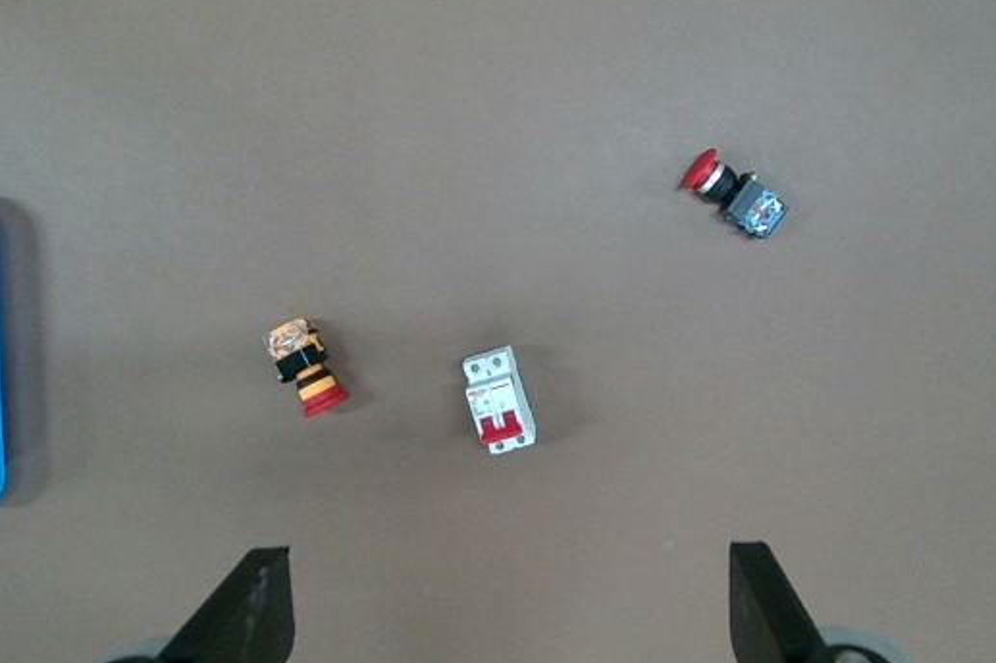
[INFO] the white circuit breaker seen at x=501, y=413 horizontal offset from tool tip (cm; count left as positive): 2.8
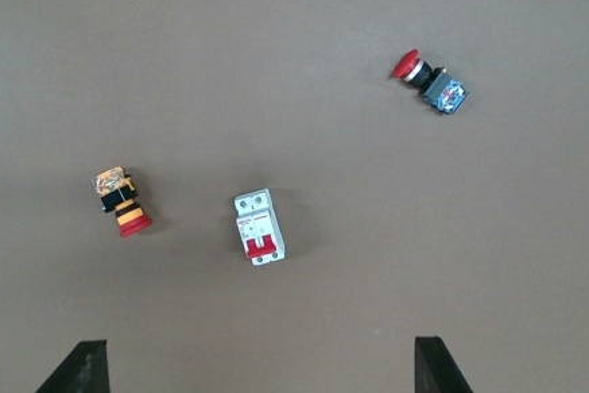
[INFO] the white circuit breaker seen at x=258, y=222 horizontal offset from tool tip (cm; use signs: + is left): 2.5
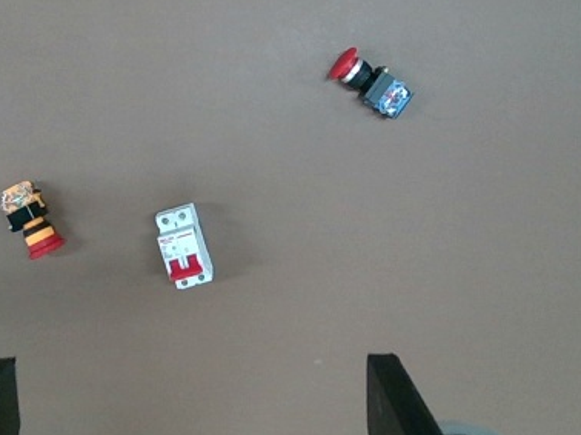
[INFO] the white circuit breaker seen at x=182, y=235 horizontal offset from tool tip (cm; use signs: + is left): 3.2
